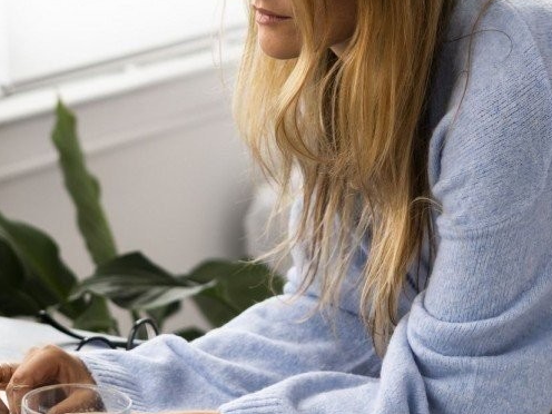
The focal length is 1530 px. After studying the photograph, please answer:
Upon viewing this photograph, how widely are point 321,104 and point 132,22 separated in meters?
1.21

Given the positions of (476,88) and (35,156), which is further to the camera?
(35,156)

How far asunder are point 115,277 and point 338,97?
0.69 m

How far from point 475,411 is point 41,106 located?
47.9 inches

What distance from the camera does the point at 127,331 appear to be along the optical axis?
8.38ft

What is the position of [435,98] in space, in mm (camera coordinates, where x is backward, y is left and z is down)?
(-1335, -139, -95)

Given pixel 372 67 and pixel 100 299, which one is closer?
pixel 372 67

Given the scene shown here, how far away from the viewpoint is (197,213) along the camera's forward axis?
9.01 ft

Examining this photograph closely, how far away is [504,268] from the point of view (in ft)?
4.03

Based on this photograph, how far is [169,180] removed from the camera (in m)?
2.65

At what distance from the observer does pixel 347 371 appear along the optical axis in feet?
4.79

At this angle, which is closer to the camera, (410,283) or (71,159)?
(410,283)

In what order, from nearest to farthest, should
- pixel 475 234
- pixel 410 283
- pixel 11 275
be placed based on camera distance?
1. pixel 475 234
2. pixel 410 283
3. pixel 11 275

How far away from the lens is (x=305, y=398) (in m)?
1.30

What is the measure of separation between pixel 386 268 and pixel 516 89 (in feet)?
0.73

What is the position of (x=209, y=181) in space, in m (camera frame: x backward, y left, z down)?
(-2.76, 0.12, -0.05)

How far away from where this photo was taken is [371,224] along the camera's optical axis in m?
1.44

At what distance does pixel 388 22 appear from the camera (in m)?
1.29

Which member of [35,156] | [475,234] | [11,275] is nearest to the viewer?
[475,234]

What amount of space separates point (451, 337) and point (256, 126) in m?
0.36

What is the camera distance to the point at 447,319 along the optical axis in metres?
1.25

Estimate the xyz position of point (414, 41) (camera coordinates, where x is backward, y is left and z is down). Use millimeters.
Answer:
(-1304, -118, -141)

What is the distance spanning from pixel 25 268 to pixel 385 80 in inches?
32.5
